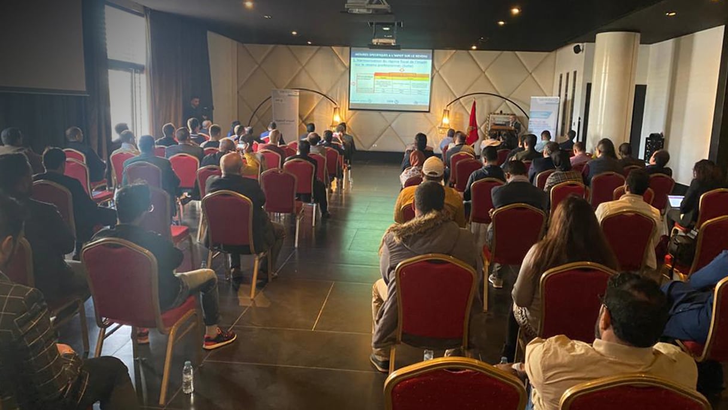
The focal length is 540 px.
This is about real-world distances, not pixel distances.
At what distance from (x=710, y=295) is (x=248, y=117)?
1575 cm

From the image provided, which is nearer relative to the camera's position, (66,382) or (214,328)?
(66,382)

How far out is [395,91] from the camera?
1680cm

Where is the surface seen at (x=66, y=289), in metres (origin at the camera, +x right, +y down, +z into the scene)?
(-1.85, 0.52, 3.39)

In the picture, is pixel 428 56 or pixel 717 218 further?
pixel 428 56

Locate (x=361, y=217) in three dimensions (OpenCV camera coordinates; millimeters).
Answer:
(-41, 195, 8227)

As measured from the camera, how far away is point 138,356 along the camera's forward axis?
3.57 metres

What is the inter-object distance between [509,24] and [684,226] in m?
6.75

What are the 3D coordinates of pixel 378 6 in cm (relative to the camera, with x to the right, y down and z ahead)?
(21, -285, 780)

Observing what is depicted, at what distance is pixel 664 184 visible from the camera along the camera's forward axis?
20.9 ft

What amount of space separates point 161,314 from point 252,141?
211 inches

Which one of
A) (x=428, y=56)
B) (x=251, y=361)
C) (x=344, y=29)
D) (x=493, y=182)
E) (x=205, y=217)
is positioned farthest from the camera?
(x=428, y=56)

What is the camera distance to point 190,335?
396 cm

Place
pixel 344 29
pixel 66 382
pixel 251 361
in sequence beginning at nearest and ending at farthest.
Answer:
1. pixel 66 382
2. pixel 251 361
3. pixel 344 29

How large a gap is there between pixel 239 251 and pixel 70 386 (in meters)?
2.64

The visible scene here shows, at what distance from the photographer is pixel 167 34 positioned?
38.4 ft

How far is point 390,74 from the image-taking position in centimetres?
1673

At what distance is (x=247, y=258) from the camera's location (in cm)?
591

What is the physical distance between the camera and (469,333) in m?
3.08

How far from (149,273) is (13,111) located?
234 inches

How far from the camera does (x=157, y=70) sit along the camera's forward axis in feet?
37.7

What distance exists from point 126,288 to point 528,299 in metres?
2.21

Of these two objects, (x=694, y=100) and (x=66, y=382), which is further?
(x=694, y=100)
